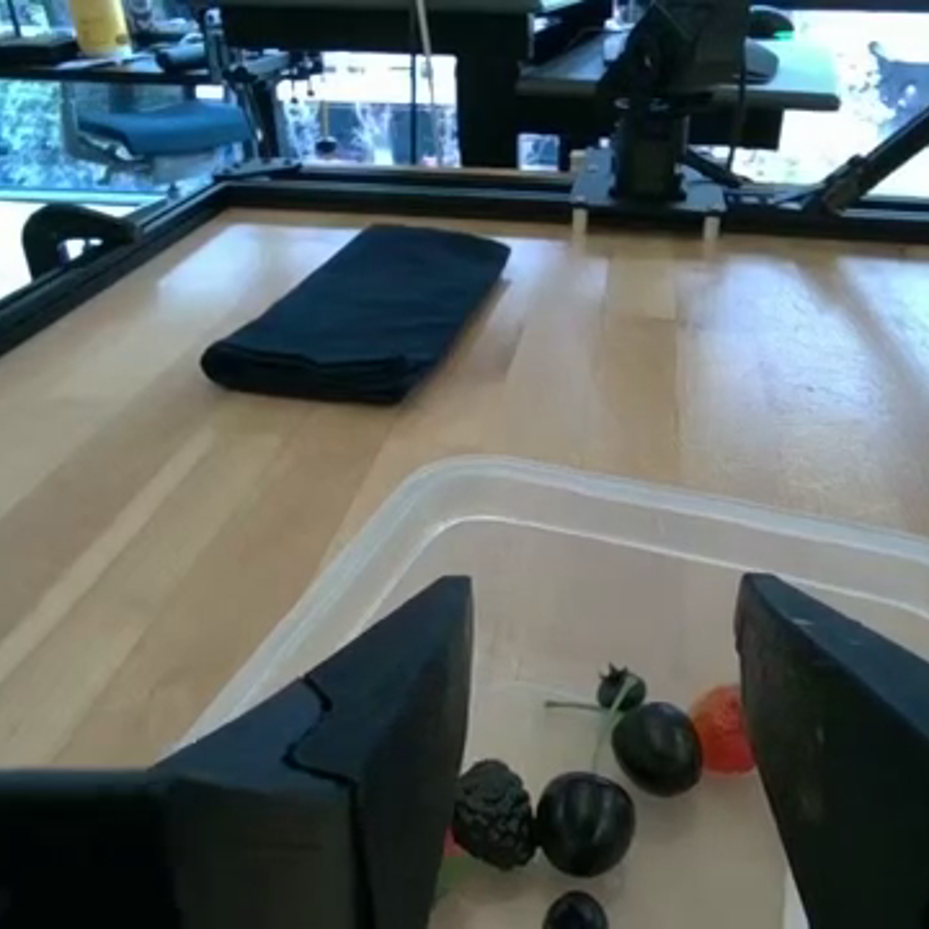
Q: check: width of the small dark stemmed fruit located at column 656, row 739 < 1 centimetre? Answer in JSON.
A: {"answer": false}
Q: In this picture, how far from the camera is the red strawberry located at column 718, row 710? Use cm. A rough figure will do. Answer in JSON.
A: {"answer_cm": 25}
